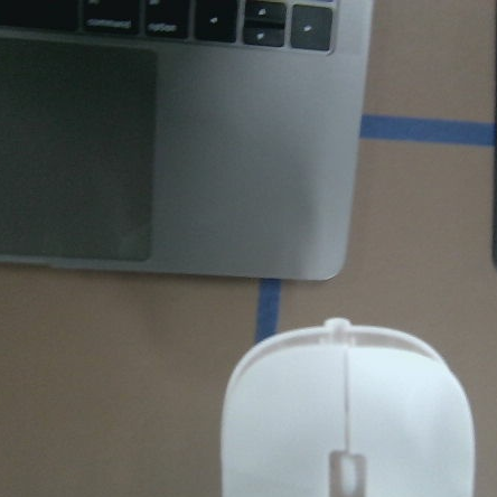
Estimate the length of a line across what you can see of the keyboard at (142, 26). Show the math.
Real span ≈ 13.3 cm
Opposite edges: (2, 26), (333, 26)
Apparent span = 333 - 2 = 331 px
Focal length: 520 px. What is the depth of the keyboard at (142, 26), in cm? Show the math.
Depth = focal length × real span / apparent span = 520 × 13.3 / 331 = 20.9 cm
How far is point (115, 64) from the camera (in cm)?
21.2
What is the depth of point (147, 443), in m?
0.247
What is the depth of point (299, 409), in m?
0.152
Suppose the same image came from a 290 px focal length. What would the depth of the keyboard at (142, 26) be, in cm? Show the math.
Depth = focal length × real span / apparent span = 290 × 13.3 / 331 = 11.7 cm
